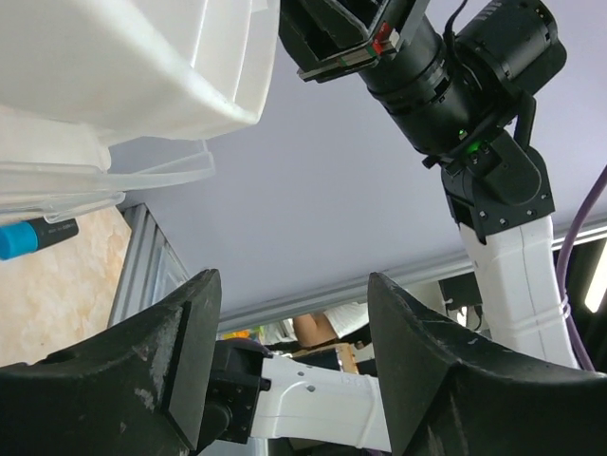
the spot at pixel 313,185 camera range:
0.645 meters
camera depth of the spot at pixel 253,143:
0.583 meters
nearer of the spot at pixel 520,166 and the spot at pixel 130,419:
The spot at pixel 130,419
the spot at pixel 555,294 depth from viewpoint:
0.344 meters
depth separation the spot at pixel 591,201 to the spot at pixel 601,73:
0.273 meters
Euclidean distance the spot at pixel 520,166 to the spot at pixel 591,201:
0.083 meters
